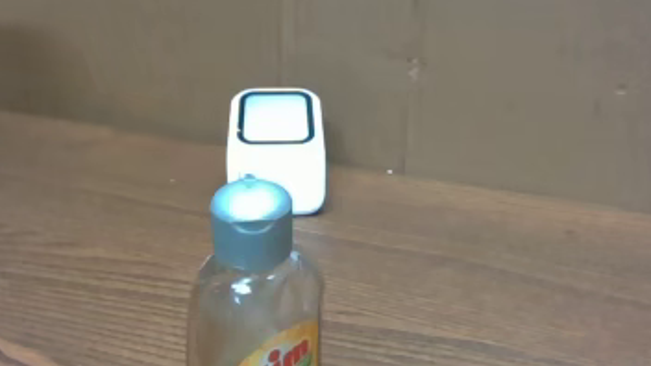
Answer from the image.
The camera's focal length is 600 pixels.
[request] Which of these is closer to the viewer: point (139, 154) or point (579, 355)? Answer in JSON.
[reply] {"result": "point (579, 355)"}
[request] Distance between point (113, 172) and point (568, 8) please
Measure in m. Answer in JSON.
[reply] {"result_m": 0.482}
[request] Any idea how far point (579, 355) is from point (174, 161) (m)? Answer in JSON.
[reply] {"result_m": 0.467}
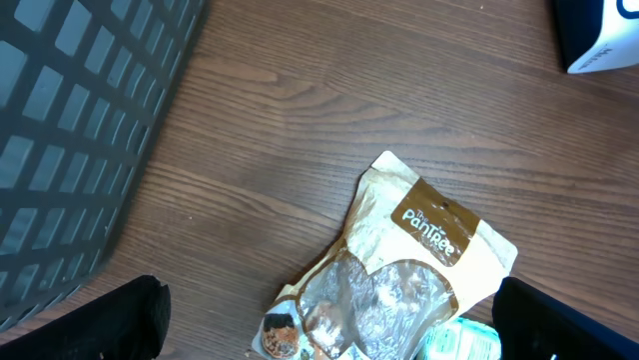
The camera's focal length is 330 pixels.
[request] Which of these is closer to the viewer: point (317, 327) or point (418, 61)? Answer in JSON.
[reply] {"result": "point (317, 327)"}
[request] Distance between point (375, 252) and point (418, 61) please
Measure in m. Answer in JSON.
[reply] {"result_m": 0.206}
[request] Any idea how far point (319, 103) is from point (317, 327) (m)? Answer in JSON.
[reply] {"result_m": 0.215}
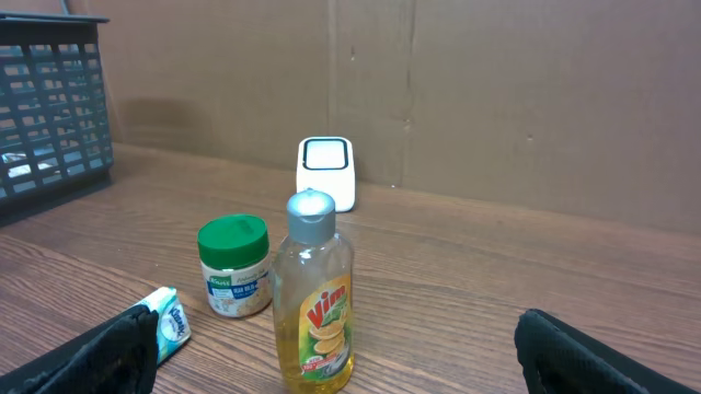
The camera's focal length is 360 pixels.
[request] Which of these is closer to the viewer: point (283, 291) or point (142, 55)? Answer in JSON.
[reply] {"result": "point (283, 291)"}
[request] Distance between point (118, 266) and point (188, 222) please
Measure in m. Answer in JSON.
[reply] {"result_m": 0.118}
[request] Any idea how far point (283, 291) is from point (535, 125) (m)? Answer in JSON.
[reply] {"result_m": 0.468}
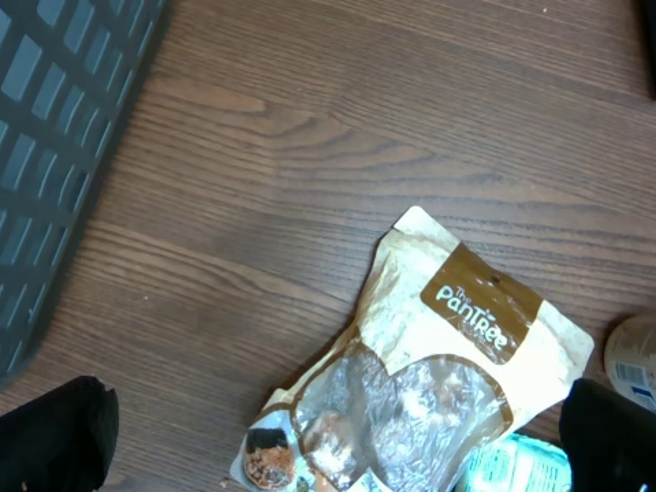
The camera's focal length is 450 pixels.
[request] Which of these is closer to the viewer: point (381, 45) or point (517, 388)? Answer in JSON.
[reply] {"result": "point (517, 388)"}
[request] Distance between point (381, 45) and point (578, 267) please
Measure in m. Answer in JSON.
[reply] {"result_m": 0.226}
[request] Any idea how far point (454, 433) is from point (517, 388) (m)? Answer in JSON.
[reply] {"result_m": 0.050}
